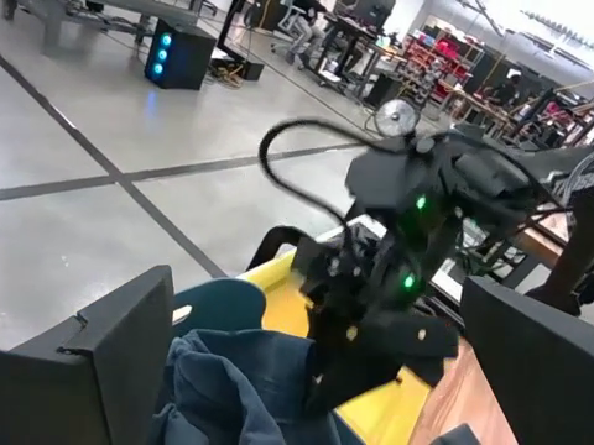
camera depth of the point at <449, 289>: 0.8 meters
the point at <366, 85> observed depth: 5.4 meters
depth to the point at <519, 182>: 0.3 meters
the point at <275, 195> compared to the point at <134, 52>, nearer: the point at <275, 195>
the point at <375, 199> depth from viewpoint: 0.3 meters
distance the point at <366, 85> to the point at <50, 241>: 4.7 meters
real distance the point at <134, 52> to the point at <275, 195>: 2.3 meters
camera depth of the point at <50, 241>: 1.6 meters
